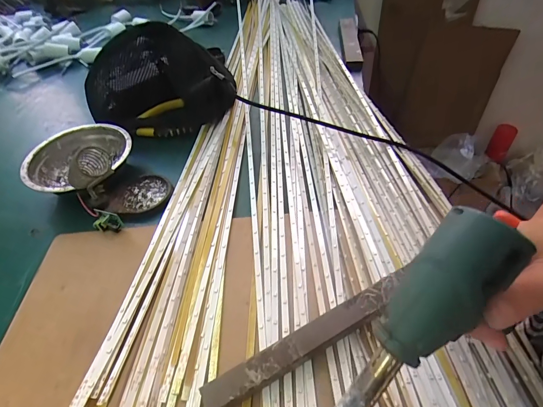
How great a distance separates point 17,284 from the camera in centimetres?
32.5

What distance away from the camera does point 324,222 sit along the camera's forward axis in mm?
350

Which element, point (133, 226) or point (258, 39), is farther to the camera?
point (258, 39)

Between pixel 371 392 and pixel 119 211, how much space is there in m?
0.32

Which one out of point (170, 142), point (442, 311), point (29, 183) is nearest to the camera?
point (442, 311)

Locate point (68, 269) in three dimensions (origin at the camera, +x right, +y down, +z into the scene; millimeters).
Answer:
(-205, 67, 333)

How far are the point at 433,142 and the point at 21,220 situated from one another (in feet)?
3.90

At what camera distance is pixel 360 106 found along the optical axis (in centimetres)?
46.7

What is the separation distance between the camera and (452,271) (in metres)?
0.17

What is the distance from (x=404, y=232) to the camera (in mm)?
333

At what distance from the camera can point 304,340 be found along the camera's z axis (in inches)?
9.86

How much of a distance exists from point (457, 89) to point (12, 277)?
1.15m

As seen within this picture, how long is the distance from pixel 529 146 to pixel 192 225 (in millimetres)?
1099

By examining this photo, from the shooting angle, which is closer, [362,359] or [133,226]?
[362,359]

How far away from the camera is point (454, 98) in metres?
1.04

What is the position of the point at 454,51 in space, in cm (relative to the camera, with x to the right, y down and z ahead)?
(47.9, -39.8, 86.3)

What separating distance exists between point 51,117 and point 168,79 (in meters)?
0.24

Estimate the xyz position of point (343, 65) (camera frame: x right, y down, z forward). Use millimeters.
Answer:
(115, -220, 525)

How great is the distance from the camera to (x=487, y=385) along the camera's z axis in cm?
24.0

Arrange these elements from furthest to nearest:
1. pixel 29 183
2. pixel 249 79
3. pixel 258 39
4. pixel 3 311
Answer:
pixel 258 39
pixel 249 79
pixel 29 183
pixel 3 311

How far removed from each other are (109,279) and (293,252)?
0.18m

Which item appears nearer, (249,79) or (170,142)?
(170,142)

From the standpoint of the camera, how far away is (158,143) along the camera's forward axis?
1.563 feet
